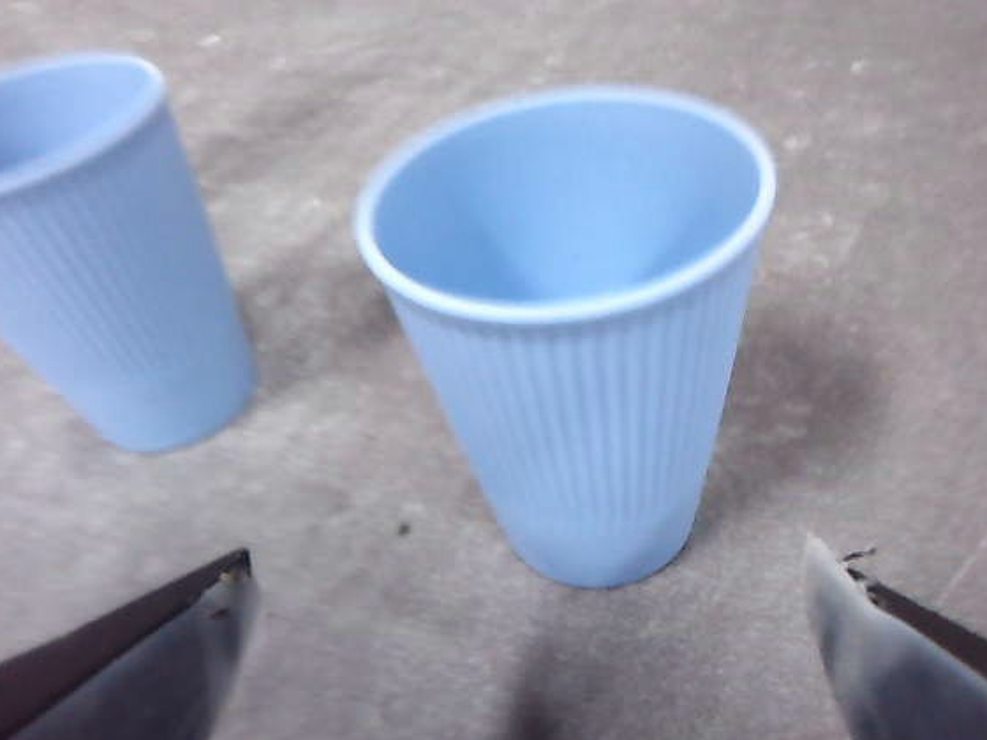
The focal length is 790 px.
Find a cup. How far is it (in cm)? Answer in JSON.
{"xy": [557, 238], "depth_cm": 20.6}
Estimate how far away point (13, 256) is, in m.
0.204
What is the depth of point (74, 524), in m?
0.255
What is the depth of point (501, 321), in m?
0.134
